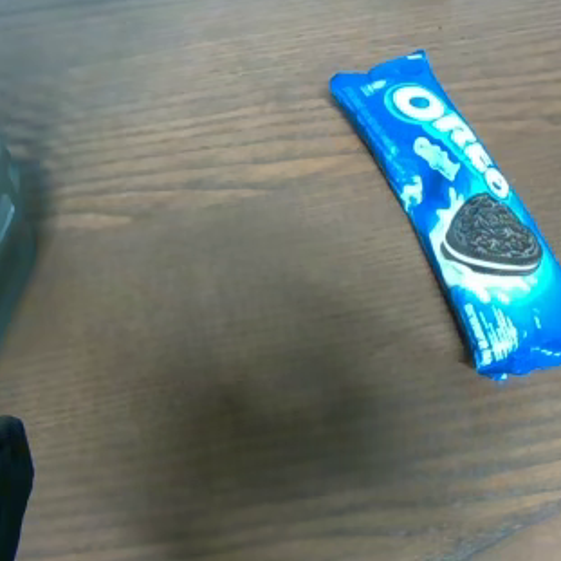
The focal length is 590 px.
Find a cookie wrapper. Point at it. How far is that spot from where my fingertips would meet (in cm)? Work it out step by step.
Where the fingertips would meet: pixel (297, 452), depth ≈ 9.5 cm
Cookie wrapper: pixel (529, 331), depth ≈ 24.1 cm
Ahead = object depth - fingertip depth = 24.1 - 9.5 = 14.6 cm
Right of the fingertips ≈ 9.4 cm
Down from the fingertips ≈ 0.2 cm
Distance = √(ahead² + right² + down²) = √(14.6² + 9.4² + 0.2²) = 17.4 cm
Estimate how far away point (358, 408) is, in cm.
25.2
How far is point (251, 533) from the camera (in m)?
0.228
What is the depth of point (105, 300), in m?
0.290
